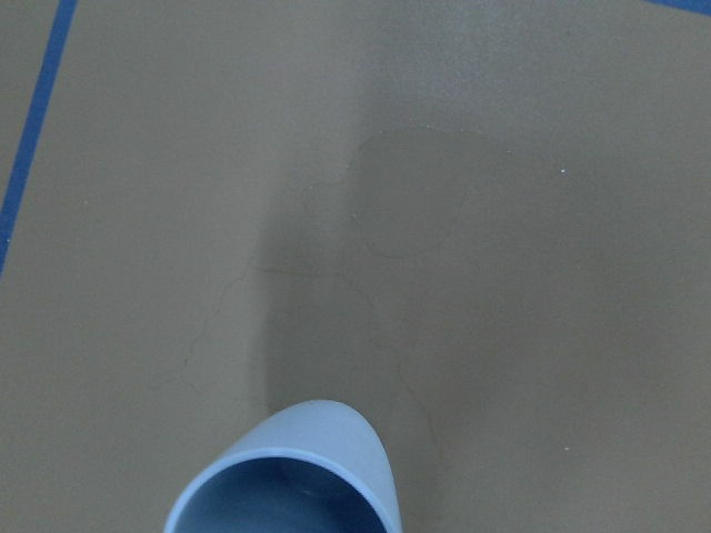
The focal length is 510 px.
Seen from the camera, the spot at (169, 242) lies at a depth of 27.5 centimeters.
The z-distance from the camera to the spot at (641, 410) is 26.1 centimeters.
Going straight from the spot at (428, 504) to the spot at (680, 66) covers 25.8 centimeters.
